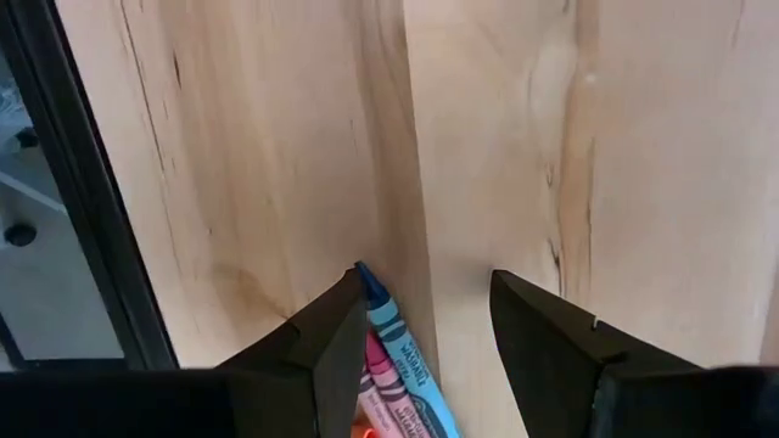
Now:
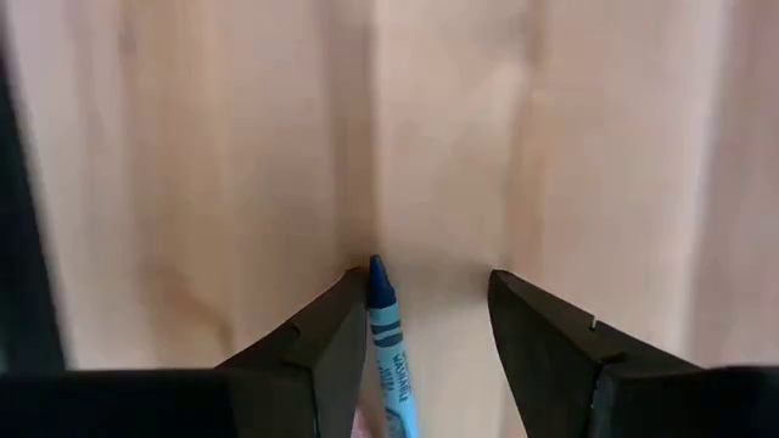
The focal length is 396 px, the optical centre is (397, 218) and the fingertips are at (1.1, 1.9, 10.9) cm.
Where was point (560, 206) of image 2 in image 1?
[616, 198]
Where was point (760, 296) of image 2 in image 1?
out of view
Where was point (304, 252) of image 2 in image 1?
[353, 250]
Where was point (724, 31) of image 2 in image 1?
out of view
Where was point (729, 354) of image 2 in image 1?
out of view
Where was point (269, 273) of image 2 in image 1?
[322, 269]
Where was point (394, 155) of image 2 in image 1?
[433, 155]
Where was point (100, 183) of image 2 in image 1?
[170, 193]
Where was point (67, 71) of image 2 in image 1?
[131, 93]
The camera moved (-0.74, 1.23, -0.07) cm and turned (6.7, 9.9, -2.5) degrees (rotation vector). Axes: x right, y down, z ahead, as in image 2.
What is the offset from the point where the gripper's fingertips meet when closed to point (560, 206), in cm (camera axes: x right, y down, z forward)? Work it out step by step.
Match in image 1: (616, 198)
Lens distortion: small
Without the rotation = (616, 198) rotated by (-6.7, -9.9, 2.5) degrees = (534, 252)
Shift in y = 252 - 206 = 46 px
Pixels from centre = 252 - 218 = 34 px
Depth = (focal length * move down - pixels from centre * move ahead) / shift = (396 * 1.23 - 34 * (-0.07)) / 46 = (487.08 - (-2.38)) / 46 = 489.46 / 46 = 10.6 cm
Right of the camera = (x - centre x) * depth / focal length = (560 - 397) * 10.6 / 396 = 4.4 cm
Down from the camera = (y - centre y) * depth / focal length = (206 - 218) * 10.6 / 396 = -0.3 cm
Offset = (right, down, depth) - fingertips = (4.4, -0.3, 10.6) - (1.1, 1.9, 10.9) = (3.3, -2.2, -0.3) cm
Would closing now pinch that exact spot? no
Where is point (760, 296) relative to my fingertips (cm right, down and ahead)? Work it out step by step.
Match in image 1: out of view, so can't triangulate
Depth by eye ≈ 11.1 cm
Right of the camera = (x - centre x) * depth / focal length = (760 - 397) * 11.1 / 396 = 10.2 cm
Down from the camera = (y - centre y) * depth / focal length = (296 - 218) * 11.1 / 396 = 2.2 cm
Offset = (right, down, depth) - fingertips = (10.2, 2.2, 11.1) - (1.1, 1.9, 10.9) = (9.1, 0.3, 0.2) cm
Would closing now pinch that exact spot? no
